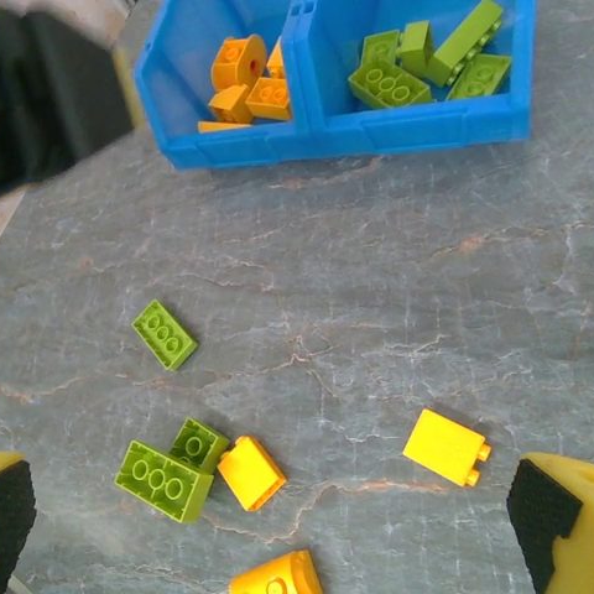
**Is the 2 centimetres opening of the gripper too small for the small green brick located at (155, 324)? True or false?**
true

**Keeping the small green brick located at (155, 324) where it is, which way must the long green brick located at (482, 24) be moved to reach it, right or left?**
left

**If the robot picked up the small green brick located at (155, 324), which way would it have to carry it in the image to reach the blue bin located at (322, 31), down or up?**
up

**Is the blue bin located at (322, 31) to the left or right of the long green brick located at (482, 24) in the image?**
left

